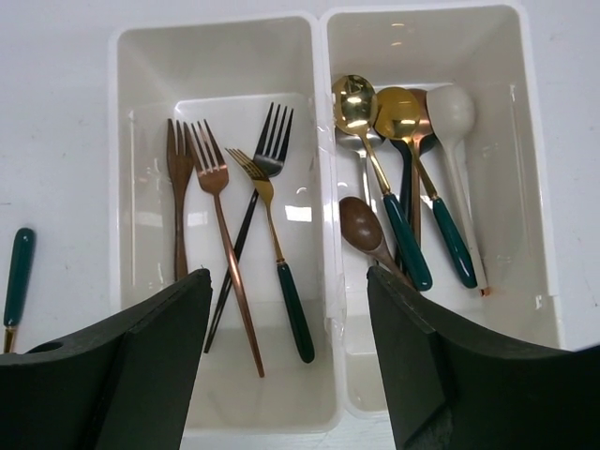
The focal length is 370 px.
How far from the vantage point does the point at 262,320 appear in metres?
0.311

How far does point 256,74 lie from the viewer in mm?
299

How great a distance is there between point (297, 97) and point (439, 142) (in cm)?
13.0

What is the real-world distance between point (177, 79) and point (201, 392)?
24.9cm

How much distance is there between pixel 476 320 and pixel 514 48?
8.28 inches

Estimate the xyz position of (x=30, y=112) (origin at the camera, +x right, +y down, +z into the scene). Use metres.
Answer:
(-0.249, -0.105, 0.336)

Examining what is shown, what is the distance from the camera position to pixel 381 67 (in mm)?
305

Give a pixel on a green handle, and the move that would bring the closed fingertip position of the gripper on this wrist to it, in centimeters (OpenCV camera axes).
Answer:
(19, 272), offset (-23.8, 1.9, 16.6)

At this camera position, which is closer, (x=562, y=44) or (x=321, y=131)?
(x=321, y=131)

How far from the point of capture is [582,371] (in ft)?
0.127

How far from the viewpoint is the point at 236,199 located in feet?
1.051

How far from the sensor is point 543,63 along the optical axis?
34.0 centimetres

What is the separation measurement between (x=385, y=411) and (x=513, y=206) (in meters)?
0.165

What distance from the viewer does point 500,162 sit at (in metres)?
0.275

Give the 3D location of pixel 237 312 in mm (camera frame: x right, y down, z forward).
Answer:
(-54, 72, 312)

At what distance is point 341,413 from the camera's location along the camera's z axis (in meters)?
0.220

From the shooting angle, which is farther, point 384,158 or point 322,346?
point 384,158

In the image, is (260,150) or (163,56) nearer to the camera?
(163,56)
